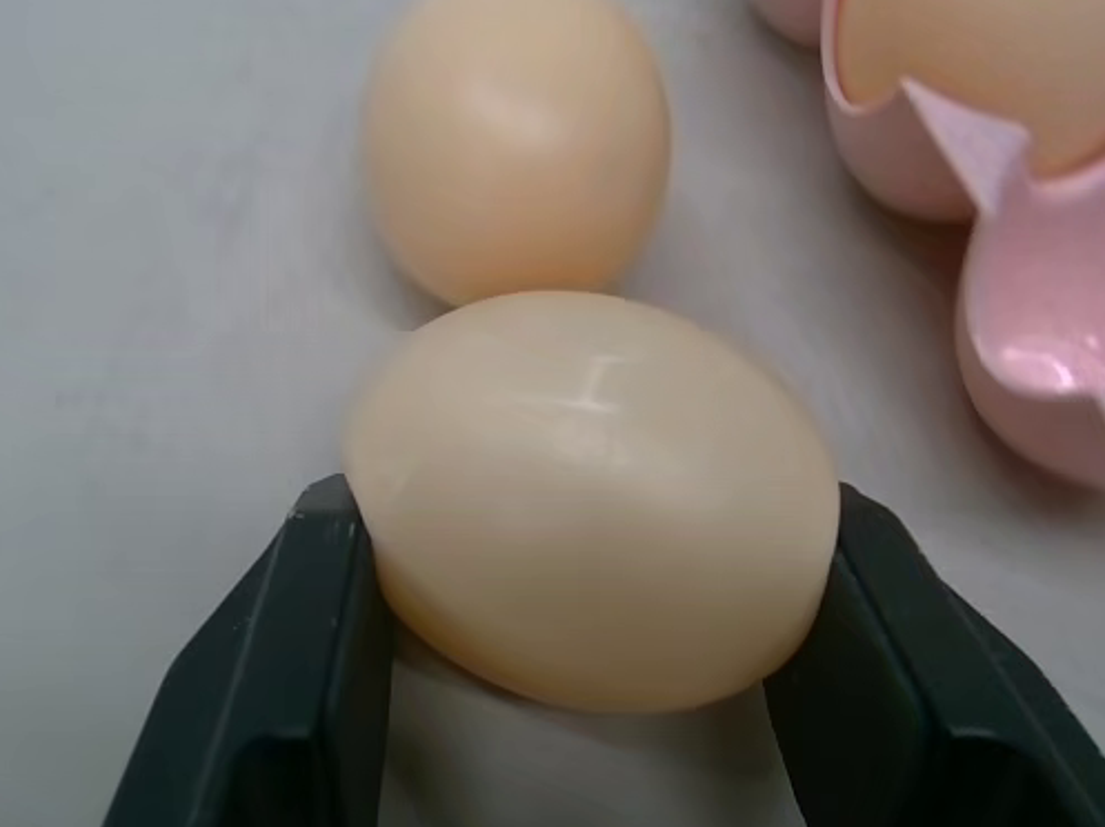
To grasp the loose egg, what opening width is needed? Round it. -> 5 cm
